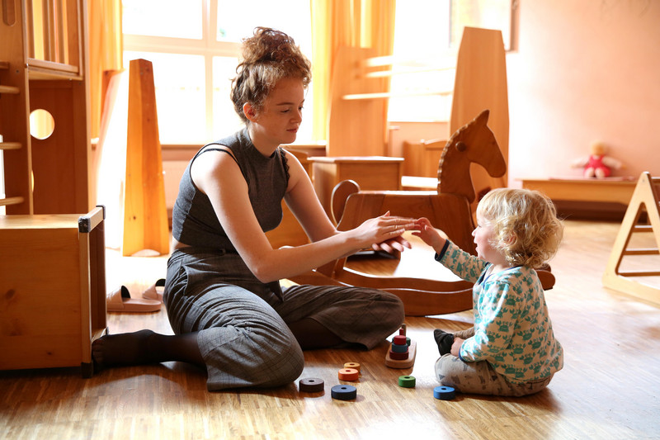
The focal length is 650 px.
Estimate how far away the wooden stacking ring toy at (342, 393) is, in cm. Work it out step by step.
Edges: (330, 392), (356, 393)
Real span: about 5.9 cm
Span in pixels = sqrt((356 - 330)^2 + (393 - 392)^2) = 26 px
Distance from the camera = focal length * real span / span in pixels = 650 * 5.9 / 26 = 147.5 cm
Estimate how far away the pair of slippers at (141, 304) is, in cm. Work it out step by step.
Edges: (106, 303), (161, 294)
Real span: about 19.2 cm
Span in pixels = sqrt((161 - 106)^2 + (303 - 294)^2) = 56 px
Distance from the camera = focal length * real span / span in pixels = 650 * 19.2 / 56 = 222.9 cm
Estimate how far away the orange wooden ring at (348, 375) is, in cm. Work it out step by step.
Edges: (338, 374), (359, 374)
Real span: about 5.2 cm
Span in pixels = 359 - 338 = 21 px
Distance from the camera = focal length * real span / span in pixels = 650 * 5.2 / 21 = 161.0 cm
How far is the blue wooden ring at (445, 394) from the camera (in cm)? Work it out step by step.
Edges: (433, 392), (455, 393)
Real span: about 5.1 cm
Span in pixels = sqrt((455 - 433)^2 + (393 - 392)^2) = 22 px
Distance from the camera = focal length * real span / span in pixels = 650 * 5.1 / 22 = 150.7 cm
